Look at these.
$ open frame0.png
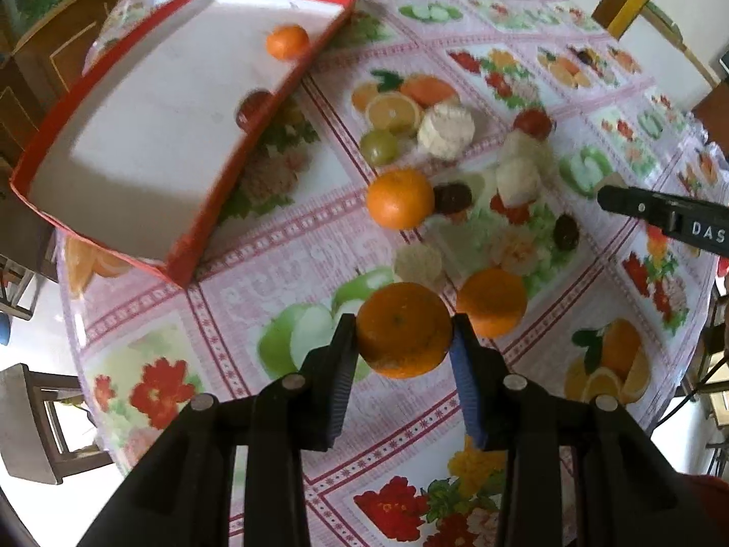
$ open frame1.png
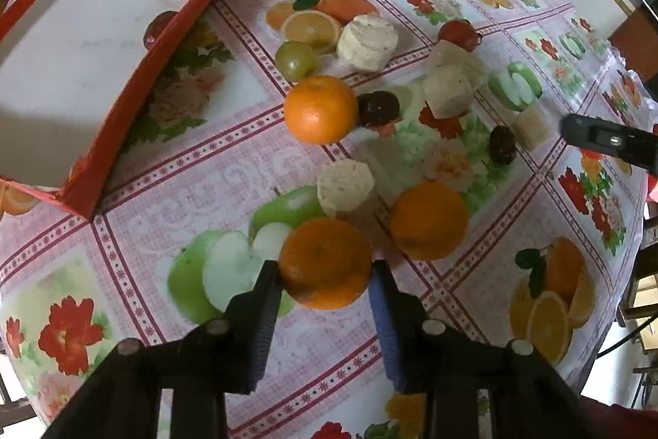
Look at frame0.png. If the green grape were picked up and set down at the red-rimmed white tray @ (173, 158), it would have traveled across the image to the left.
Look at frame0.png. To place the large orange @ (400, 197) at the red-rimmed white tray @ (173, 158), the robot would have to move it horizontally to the left in the image.
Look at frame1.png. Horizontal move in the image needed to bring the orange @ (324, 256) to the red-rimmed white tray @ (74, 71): left.
